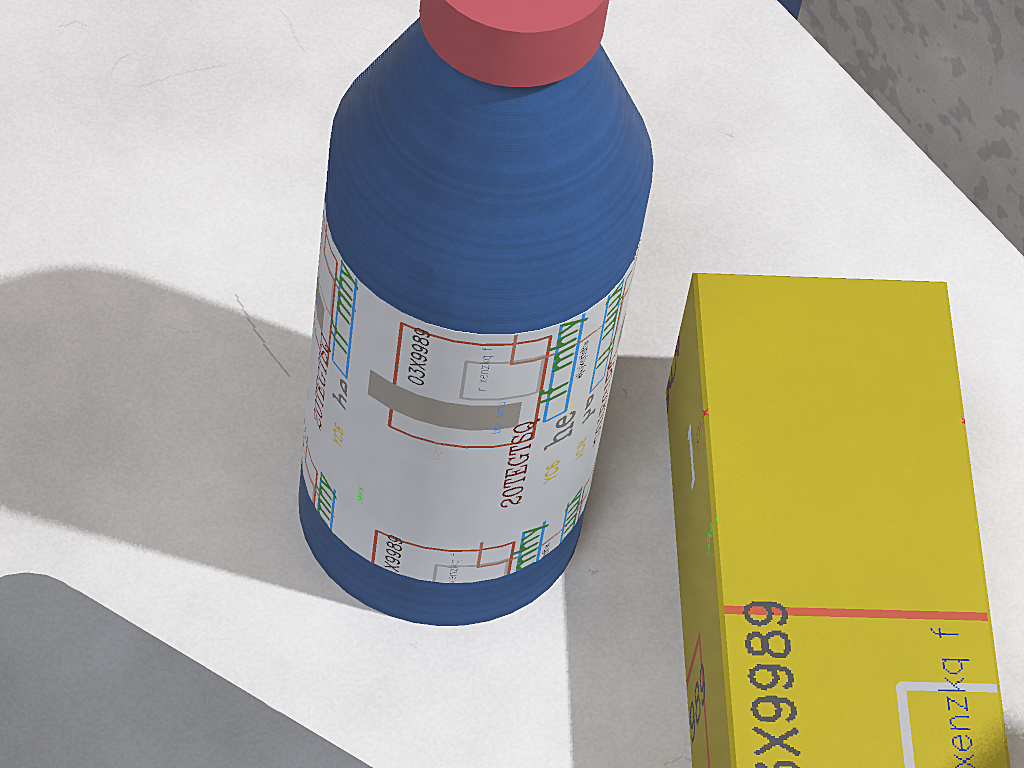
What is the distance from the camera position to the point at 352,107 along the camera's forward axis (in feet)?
1.95

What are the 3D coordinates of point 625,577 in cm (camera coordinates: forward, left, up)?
(67.9, -2.2, -3.7)

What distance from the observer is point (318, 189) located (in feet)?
2.39

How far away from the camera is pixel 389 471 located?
2.077ft

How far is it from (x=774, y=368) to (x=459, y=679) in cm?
8.2

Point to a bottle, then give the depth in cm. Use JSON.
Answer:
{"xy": [469, 307], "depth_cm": 59.0}

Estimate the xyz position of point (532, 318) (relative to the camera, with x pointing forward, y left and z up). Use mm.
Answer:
(594, -3, 11)

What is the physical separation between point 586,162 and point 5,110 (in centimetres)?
19.3

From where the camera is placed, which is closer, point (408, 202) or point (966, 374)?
point (408, 202)

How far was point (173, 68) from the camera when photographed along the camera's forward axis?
74.4 cm

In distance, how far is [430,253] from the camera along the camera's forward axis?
583mm

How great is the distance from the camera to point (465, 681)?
0.66m

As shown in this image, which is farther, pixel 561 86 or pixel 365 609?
pixel 365 609

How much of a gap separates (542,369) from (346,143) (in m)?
0.05

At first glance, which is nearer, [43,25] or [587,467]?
[587,467]

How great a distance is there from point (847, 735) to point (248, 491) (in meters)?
0.13

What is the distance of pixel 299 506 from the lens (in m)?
0.68

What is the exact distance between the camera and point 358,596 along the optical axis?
26.35 inches
